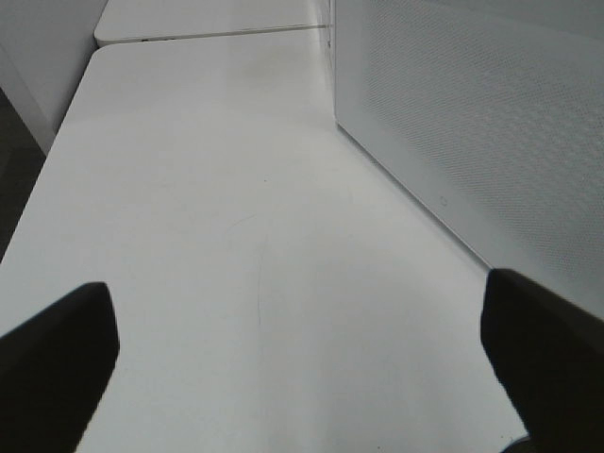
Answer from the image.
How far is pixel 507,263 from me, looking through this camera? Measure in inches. 15.2 inches
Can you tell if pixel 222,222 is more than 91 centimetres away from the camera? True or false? False
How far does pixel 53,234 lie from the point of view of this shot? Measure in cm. 46.8 centimetres
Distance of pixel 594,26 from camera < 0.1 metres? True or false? False
